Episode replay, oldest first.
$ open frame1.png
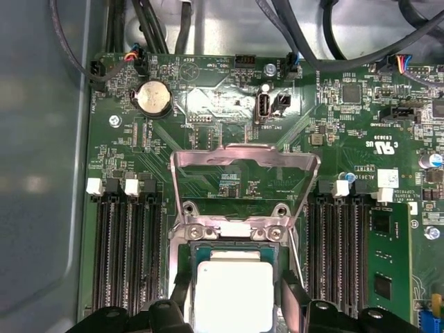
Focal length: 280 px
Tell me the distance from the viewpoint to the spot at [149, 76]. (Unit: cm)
around 17.1 cm
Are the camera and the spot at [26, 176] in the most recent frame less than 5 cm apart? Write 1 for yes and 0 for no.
0
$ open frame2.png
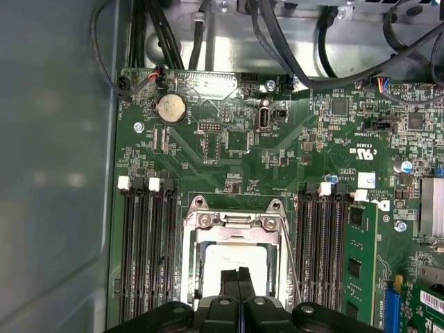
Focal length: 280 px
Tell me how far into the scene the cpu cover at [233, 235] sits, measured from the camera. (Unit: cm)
around 19.2 cm
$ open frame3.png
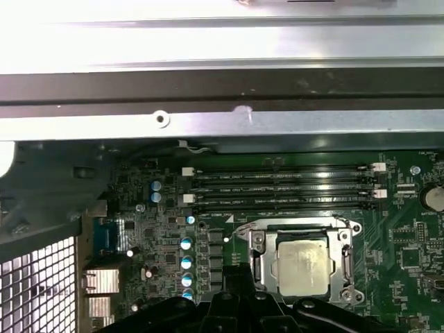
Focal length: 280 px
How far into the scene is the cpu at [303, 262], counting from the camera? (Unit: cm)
around 21.5 cm
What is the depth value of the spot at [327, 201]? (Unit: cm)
around 22.3 cm
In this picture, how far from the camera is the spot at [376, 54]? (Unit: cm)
around 25.9 cm
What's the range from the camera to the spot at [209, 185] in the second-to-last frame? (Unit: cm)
around 19.9 cm
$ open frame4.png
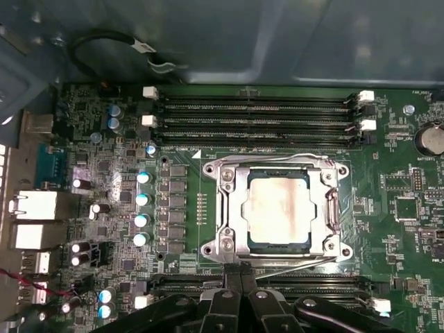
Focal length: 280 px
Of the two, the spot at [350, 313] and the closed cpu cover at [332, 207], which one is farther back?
the closed cpu cover at [332, 207]
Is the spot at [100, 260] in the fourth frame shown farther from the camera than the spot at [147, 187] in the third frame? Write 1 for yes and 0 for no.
0
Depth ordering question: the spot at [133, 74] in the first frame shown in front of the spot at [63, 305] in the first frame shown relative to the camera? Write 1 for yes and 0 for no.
0
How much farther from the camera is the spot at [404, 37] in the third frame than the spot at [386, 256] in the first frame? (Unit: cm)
11.4 cm
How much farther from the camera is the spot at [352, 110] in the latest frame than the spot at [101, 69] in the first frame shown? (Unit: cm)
2.9 cm
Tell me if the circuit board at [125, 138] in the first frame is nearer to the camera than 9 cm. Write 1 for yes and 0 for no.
0
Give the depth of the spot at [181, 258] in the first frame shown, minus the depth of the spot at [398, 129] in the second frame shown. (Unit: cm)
-4.1 cm
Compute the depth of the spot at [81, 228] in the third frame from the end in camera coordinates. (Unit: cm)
around 15.8 cm
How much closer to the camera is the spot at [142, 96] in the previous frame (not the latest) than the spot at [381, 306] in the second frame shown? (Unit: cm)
12.3 cm
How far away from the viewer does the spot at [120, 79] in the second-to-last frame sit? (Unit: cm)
around 7.5 cm
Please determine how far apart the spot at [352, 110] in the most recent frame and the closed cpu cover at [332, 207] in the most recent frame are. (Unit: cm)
around 6.9 cm
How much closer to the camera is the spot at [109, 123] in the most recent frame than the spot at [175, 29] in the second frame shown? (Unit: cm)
3.0 cm
